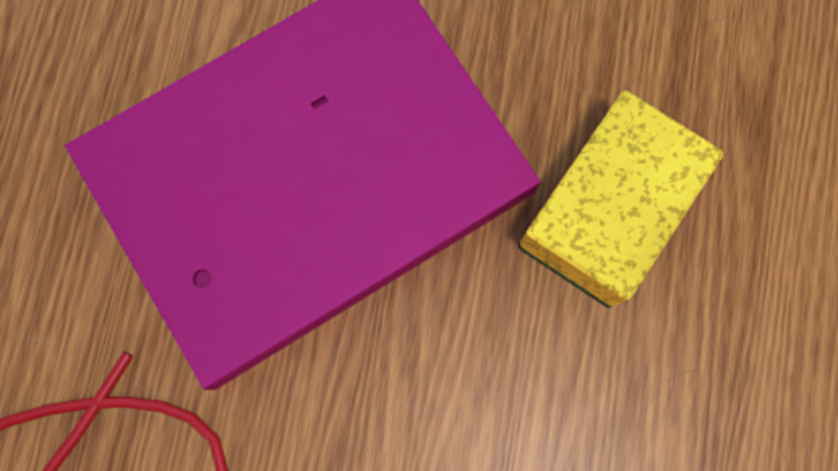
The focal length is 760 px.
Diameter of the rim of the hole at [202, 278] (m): 0.010 m
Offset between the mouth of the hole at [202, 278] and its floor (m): 0.004 m
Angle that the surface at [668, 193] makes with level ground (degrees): 0 deg
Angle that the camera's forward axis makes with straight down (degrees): 12 deg
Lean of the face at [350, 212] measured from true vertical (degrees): 90 deg
